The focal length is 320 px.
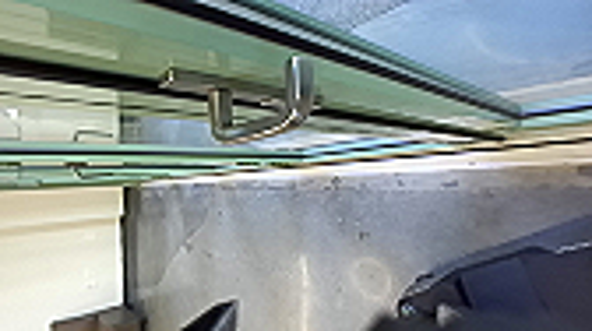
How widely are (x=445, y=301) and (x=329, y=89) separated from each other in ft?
2.44

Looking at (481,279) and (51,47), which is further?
(481,279)

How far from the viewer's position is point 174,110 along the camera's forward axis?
1.250 feet

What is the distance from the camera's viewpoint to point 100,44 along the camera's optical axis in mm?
237

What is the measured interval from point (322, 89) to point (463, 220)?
102.7cm

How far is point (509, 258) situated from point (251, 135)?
2.960 feet

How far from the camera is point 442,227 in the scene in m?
1.24

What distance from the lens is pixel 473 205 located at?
1.16 m

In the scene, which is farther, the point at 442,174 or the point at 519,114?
the point at 442,174

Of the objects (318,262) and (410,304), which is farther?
(318,262)

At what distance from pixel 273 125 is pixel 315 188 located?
152.8cm

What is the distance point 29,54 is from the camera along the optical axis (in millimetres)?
239

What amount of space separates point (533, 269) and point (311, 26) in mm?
856

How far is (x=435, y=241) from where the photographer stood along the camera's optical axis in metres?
1.26

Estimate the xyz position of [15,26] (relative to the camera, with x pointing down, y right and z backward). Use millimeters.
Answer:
(-89, -178, -202)

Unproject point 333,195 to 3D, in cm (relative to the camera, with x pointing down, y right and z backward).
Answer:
(15.7, 19.9, -166.7)

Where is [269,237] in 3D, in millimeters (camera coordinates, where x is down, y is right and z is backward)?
(475, -166, -2088)

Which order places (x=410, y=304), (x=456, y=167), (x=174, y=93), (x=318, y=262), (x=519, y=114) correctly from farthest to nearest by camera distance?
(x=318, y=262) → (x=456, y=167) → (x=410, y=304) → (x=519, y=114) → (x=174, y=93)

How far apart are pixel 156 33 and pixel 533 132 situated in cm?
95.8

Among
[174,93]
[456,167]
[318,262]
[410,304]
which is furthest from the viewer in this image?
[318,262]

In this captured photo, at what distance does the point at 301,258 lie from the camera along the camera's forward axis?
1856 millimetres

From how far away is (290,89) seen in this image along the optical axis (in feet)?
0.76

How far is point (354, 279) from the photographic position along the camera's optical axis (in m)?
1.57
